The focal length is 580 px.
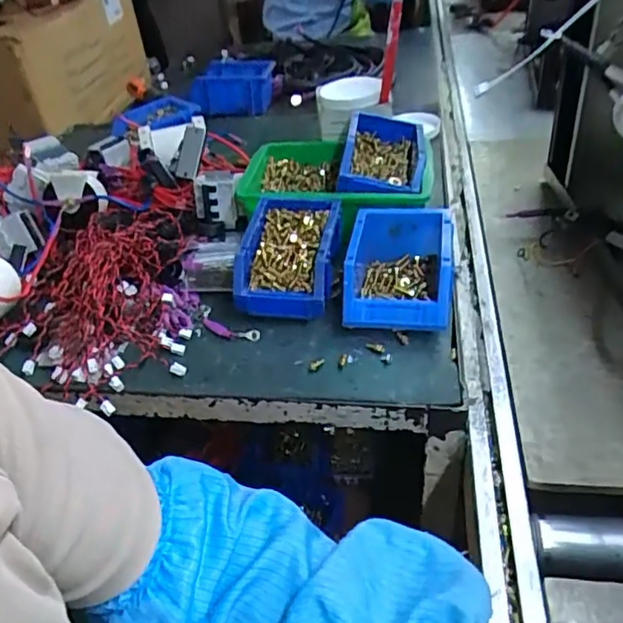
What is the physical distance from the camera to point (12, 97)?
1.142 m

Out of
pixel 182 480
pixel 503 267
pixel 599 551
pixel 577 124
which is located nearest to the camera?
pixel 182 480

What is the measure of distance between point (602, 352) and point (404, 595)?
0.410 metres

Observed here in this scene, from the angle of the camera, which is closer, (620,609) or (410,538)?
(410,538)

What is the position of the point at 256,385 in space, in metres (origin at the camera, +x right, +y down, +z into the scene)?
(-0.055, 0.074, 0.575)

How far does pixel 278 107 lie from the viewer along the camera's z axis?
123.1 centimetres

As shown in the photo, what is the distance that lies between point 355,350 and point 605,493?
256 mm

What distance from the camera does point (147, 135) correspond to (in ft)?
3.002

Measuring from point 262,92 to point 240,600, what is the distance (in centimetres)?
109.7

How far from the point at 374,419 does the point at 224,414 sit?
0.151 m

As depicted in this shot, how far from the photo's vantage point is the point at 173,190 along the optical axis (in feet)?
2.792

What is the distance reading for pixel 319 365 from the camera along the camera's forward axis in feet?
1.918

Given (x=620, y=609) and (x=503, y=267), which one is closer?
(x=620, y=609)

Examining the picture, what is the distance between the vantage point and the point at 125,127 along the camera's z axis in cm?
99.6

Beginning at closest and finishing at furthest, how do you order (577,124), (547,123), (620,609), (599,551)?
(620,609) → (599,551) → (577,124) → (547,123)

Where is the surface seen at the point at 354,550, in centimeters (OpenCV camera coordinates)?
(2.4, 13.2, 31.7)

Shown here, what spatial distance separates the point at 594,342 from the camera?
2.038 feet

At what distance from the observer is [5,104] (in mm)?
1150

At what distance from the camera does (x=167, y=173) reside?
0.869 metres

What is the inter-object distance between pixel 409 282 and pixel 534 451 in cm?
24.4

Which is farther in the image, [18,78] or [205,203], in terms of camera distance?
[18,78]

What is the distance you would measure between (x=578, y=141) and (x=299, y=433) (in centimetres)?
61.9

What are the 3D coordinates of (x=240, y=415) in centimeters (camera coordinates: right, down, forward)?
(-7.2, 10.5, 57.7)
